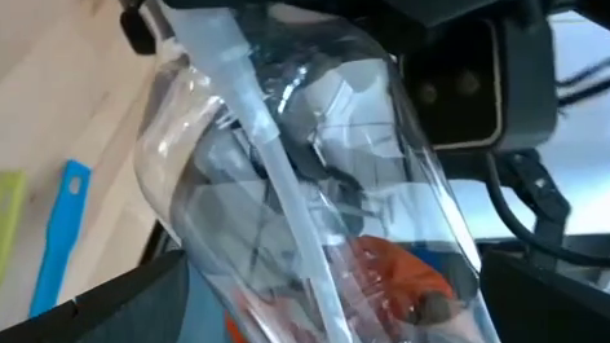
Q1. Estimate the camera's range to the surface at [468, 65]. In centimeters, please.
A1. 15.8 centimetres.

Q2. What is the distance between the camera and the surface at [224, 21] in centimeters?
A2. 10.0 centimetres.

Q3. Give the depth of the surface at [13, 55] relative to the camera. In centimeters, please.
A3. 28.1 centimetres.

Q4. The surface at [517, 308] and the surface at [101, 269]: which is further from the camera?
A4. The surface at [101, 269].

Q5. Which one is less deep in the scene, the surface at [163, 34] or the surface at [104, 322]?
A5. The surface at [104, 322].

